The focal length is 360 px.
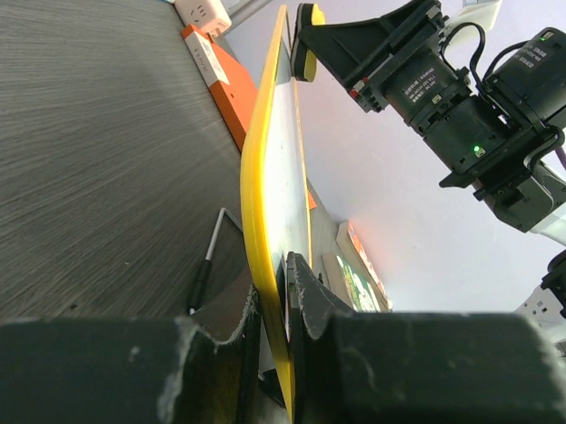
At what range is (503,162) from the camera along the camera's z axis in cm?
29.8

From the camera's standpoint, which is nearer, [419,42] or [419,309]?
[419,42]

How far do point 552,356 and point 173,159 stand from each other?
13.86 inches

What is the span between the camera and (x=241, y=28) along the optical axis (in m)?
0.743

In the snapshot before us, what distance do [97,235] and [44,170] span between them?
5.0 centimetres

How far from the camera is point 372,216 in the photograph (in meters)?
0.842

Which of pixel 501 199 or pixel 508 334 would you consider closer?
pixel 508 334

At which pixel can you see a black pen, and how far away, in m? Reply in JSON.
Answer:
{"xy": [203, 276], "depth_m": 0.303}

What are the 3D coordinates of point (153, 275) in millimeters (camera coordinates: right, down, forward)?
(-93, 46, 258)

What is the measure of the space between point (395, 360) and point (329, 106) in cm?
77.9

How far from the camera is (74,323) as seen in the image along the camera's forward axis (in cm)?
3.4

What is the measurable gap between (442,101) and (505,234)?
0.646 metres

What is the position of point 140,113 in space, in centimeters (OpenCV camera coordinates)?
(-13.5, -9.4, 33.7)

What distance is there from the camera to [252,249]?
0.108 meters

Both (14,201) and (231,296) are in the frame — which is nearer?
(231,296)

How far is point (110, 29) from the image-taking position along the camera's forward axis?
355mm

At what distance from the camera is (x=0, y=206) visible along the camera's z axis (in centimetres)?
18.5

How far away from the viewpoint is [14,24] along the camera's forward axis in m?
0.249
